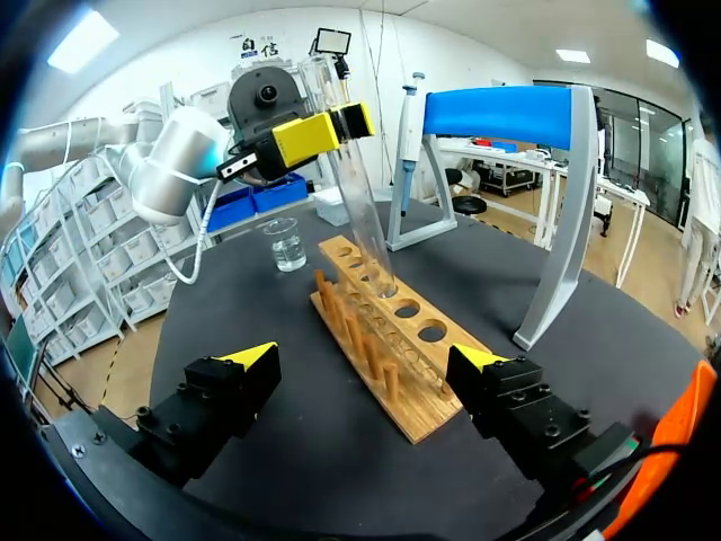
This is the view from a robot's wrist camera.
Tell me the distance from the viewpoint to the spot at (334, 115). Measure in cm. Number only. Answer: 11.8
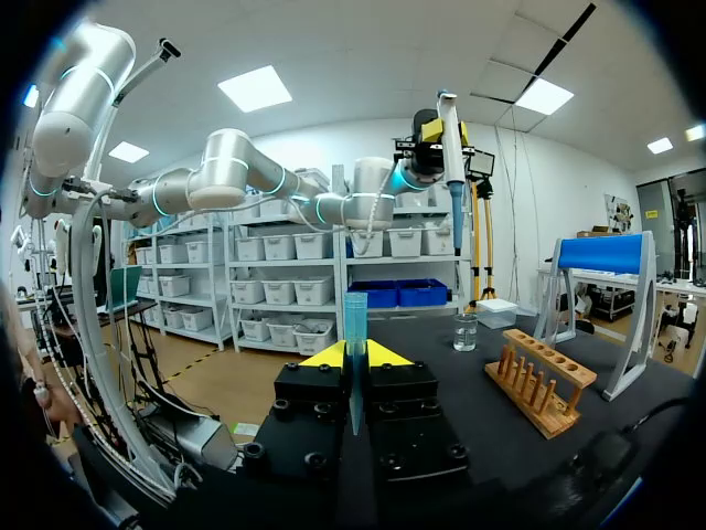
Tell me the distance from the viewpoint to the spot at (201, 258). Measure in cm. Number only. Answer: 210.0
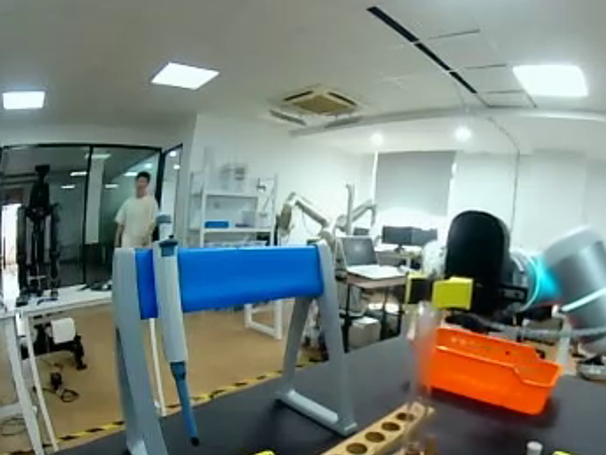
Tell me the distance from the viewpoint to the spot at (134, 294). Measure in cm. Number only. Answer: 34.5
